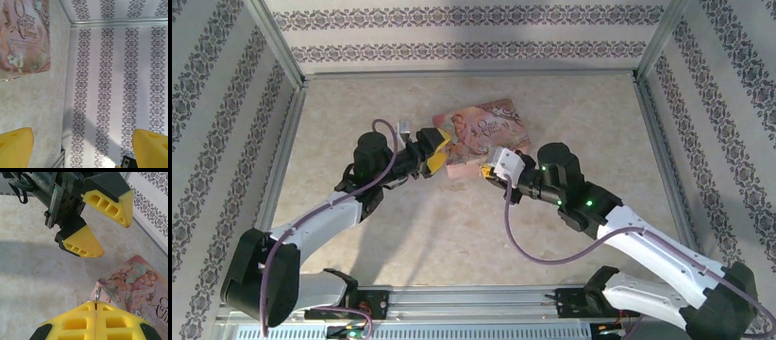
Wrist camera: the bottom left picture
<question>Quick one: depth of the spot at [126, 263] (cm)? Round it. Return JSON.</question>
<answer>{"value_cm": 36}</answer>
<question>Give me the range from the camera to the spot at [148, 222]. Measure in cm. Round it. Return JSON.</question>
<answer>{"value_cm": 67}</answer>
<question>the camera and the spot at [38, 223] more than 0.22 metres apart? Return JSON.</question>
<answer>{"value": true}</answer>
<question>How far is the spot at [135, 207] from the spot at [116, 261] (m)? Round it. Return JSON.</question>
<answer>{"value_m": 0.42}</answer>
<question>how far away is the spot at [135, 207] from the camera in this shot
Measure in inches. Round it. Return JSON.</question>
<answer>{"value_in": 29}</answer>
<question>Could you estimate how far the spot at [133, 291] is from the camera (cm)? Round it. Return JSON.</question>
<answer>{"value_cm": 30}</answer>
